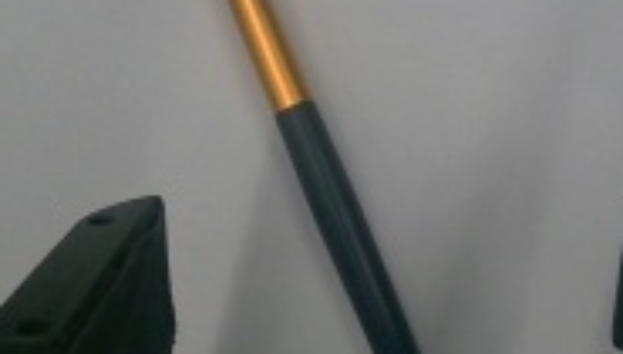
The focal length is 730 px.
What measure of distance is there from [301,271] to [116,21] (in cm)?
5.8

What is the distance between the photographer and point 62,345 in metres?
0.064

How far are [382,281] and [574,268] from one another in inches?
1.37

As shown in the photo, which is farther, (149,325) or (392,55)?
(392,55)

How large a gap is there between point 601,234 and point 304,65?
61 millimetres

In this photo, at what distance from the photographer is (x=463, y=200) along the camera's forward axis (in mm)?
131

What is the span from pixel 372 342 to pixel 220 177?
0.040 metres

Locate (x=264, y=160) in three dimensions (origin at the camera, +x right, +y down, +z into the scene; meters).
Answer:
(-0.008, -0.003, 0.134)

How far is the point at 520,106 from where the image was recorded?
132mm

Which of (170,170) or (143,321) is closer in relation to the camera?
(143,321)

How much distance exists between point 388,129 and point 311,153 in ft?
0.050

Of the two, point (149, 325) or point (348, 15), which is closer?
point (149, 325)

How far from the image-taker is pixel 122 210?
0.301ft

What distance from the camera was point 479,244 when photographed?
13.0 centimetres

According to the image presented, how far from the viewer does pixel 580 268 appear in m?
0.129

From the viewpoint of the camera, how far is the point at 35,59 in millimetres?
138

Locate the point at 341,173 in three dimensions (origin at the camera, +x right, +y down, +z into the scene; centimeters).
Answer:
(0.5, -0.1, 12.9)

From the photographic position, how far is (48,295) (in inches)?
2.81

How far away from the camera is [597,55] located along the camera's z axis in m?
0.132

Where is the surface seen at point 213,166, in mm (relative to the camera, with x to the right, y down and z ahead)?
(-18, -2, 134)

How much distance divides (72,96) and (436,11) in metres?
0.069
